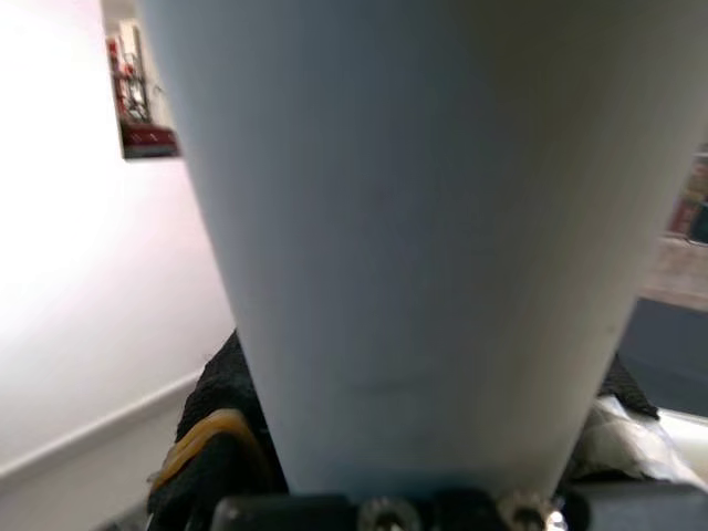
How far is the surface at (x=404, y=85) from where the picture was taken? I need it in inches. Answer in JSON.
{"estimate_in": 1.7}
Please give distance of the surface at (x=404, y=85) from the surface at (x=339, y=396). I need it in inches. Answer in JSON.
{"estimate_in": 1.6}
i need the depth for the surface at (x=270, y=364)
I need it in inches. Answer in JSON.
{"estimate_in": 2.5}
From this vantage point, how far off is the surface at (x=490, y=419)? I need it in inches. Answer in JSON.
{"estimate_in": 2.4}
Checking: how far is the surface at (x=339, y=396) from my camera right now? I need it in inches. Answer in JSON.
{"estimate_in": 2.4}
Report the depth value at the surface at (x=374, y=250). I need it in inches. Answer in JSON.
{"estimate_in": 2.0}
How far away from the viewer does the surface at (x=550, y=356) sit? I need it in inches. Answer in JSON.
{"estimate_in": 2.2}
